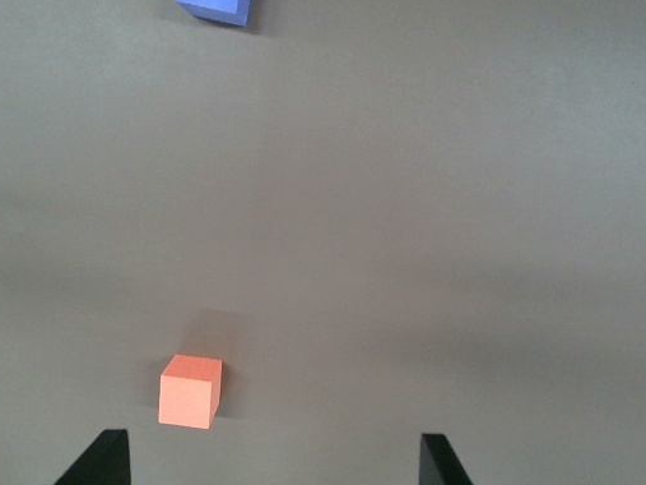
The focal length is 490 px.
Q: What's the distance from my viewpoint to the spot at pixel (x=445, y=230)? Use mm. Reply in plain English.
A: The distance between the lens and the spot at pixel (x=445, y=230) is 580 mm.
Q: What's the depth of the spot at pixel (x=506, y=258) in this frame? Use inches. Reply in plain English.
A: The camera is separated from the spot at pixel (x=506, y=258) by 23.1 in.
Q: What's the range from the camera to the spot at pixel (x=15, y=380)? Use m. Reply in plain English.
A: The spot at pixel (x=15, y=380) sits 0.622 m from the camera.
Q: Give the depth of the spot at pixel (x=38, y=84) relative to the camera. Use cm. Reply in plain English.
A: From where the picture was taken, the spot at pixel (x=38, y=84) is about 54.6 cm away.
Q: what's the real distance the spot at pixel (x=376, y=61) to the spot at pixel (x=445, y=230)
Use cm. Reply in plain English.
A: The 3D distance between the spot at pixel (x=376, y=61) and the spot at pixel (x=445, y=230) comes to 20.3 cm.
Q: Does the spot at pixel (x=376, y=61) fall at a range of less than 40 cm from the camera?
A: Nope
